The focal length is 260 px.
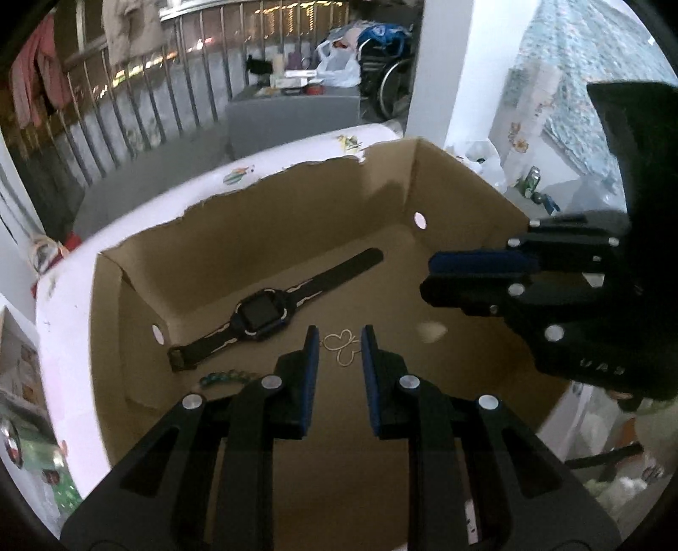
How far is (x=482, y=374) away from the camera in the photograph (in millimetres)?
201

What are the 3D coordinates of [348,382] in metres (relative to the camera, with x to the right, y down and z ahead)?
(0.006, 0.092, 0.202)

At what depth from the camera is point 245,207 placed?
184 millimetres

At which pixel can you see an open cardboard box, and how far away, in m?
(296, 198), 0.205 m

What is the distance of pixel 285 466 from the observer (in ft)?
0.51

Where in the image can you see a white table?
[63,305]

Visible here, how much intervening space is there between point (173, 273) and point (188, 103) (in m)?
2.09

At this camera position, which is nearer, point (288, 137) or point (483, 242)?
point (483, 242)

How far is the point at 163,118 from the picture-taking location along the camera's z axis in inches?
55.25

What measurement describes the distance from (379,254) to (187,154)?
173.6cm

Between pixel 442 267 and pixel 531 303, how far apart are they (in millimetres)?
54

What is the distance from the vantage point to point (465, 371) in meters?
0.21

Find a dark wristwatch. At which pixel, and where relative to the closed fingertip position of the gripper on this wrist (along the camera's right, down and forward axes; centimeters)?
(262,316), offset (-6.8, 0.4, 8.6)

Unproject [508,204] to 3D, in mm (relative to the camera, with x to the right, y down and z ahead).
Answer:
(129, -51, 166)

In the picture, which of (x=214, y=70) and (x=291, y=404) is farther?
(x=214, y=70)

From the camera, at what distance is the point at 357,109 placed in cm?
89.7

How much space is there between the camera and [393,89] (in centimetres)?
138.0

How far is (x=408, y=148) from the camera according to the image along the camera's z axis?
8.75 inches

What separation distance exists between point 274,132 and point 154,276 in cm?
100.4
